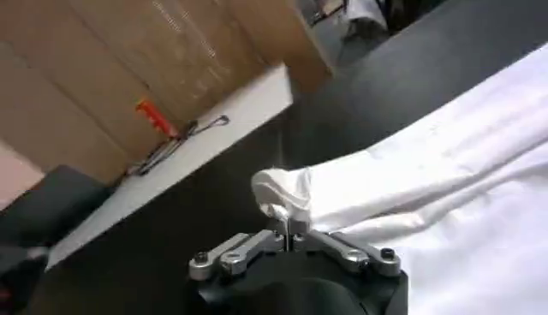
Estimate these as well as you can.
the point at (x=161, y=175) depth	92.8 centimetres
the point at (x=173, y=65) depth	130.1 centimetres
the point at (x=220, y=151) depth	71.4 centimetres
